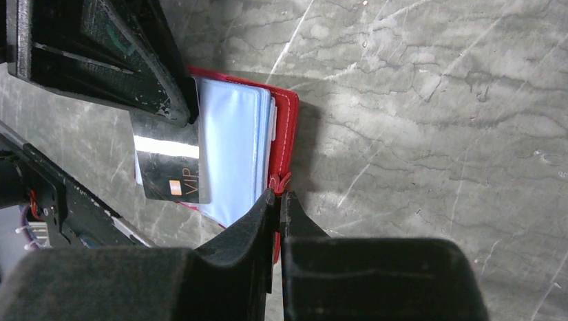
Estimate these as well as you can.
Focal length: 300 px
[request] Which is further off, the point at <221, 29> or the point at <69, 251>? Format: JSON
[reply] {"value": "point at <221, 29>"}
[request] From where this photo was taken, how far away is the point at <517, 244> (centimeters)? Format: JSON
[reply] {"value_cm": 12.2}
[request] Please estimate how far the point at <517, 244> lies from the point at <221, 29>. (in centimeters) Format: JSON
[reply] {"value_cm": 19.2}
